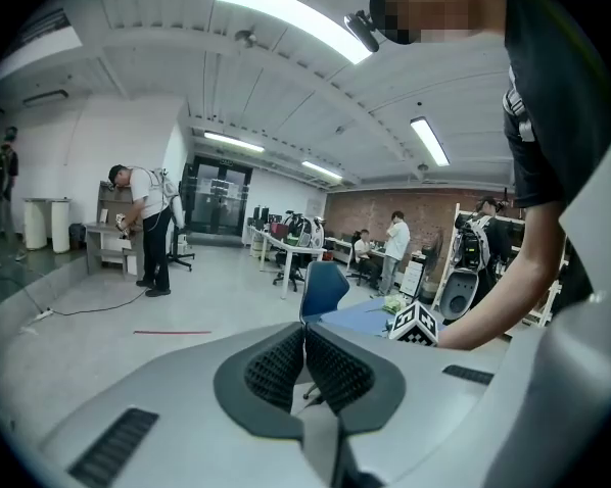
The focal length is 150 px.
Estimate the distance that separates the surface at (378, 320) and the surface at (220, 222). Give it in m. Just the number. 5.29
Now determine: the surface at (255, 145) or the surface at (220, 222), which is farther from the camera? surface at (220, 222)
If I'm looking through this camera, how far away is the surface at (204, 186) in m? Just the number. 4.34
